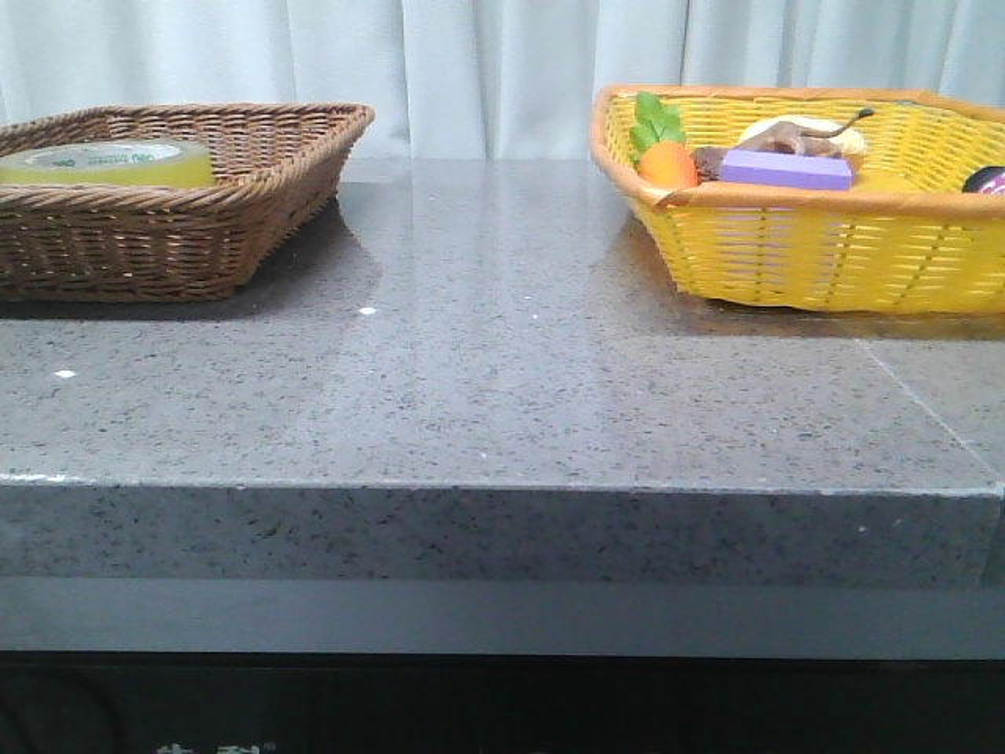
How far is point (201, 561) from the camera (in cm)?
26.6
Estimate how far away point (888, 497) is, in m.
0.25
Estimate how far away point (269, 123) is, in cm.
65.7
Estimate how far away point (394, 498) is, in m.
0.25
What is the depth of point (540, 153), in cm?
84.0
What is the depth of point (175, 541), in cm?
26.2
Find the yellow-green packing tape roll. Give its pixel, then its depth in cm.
(74, 164), 46.9 cm
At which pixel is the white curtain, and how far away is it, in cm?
(440, 79), 79.9 cm
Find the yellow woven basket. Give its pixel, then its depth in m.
(906, 236), 0.339 m
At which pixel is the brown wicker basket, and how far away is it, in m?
(272, 162), 0.657 m
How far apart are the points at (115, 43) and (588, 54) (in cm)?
49.5
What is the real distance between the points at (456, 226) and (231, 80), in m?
0.29
